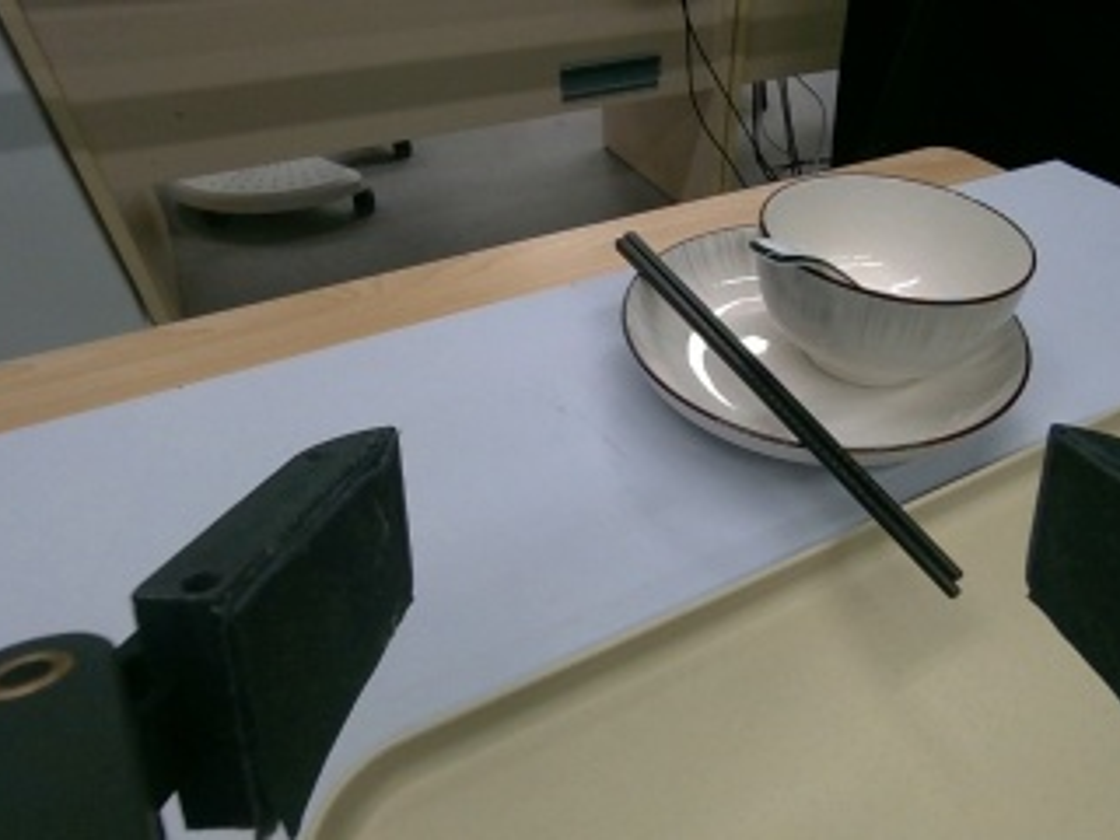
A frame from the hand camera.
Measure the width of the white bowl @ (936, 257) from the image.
Approximately 10.9 centimetres.

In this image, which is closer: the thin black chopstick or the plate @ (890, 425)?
I'd say the thin black chopstick.

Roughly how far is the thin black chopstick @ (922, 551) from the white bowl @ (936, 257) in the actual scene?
approx 17.5 centimetres

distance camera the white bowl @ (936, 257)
That's 35.6 centimetres.

